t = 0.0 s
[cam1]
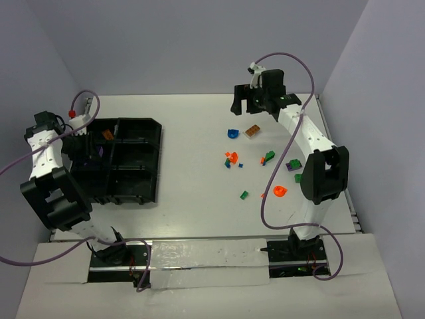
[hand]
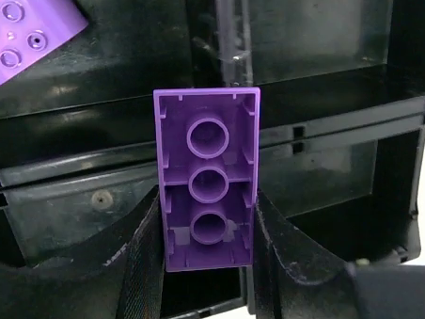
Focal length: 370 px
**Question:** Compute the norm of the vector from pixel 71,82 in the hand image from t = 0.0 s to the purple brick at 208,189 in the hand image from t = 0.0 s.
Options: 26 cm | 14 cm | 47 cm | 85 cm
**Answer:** 14 cm

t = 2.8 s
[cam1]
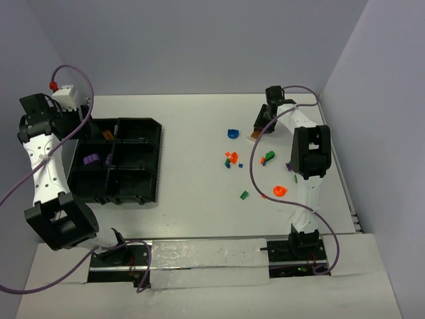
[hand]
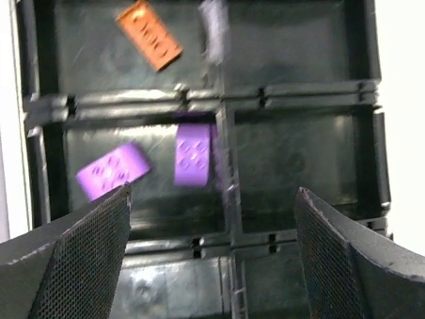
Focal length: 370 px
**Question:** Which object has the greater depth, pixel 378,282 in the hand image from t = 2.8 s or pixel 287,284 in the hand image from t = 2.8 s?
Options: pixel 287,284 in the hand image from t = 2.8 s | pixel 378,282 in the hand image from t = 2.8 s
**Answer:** pixel 287,284 in the hand image from t = 2.8 s

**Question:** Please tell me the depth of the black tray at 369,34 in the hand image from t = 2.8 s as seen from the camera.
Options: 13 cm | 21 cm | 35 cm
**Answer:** 35 cm

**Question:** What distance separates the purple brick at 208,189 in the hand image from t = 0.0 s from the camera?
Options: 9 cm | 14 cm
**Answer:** 14 cm

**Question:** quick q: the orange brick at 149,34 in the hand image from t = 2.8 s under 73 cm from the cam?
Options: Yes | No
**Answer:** Yes

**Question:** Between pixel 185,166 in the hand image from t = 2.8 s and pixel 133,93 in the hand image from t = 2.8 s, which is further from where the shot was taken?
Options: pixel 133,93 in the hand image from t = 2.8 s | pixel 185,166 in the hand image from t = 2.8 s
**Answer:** pixel 185,166 in the hand image from t = 2.8 s

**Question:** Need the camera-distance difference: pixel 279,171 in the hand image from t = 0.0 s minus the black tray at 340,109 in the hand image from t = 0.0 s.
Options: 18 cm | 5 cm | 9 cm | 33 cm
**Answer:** 9 cm

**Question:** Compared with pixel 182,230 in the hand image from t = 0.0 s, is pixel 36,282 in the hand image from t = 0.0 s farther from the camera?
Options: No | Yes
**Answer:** No

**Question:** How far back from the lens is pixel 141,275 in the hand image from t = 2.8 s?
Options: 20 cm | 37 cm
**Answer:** 37 cm

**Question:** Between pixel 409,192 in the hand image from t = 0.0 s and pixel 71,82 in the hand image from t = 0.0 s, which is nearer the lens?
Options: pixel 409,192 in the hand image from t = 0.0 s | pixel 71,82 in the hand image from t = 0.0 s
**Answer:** pixel 71,82 in the hand image from t = 0.0 s

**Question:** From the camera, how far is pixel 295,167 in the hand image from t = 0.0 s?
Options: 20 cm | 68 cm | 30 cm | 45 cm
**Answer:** 30 cm

